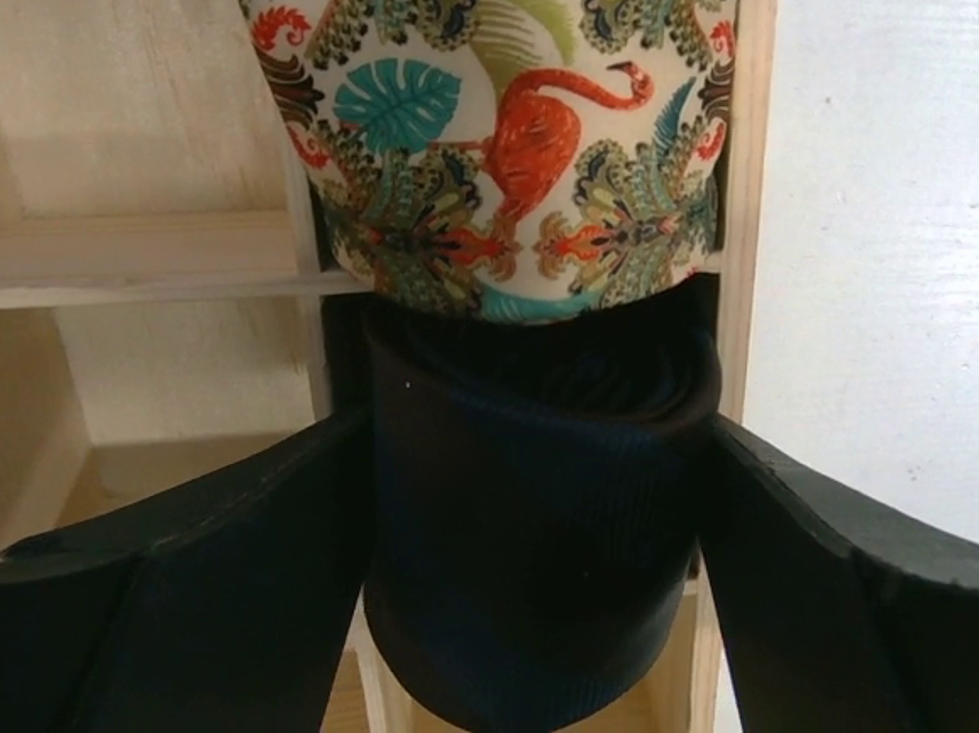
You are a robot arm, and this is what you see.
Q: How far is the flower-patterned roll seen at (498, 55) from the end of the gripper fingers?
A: 8.0 centimetres.
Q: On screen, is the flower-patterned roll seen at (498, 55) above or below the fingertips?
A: Above.
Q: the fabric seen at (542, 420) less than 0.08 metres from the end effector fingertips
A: Yes.
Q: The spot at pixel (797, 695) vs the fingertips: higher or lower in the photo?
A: Lower.
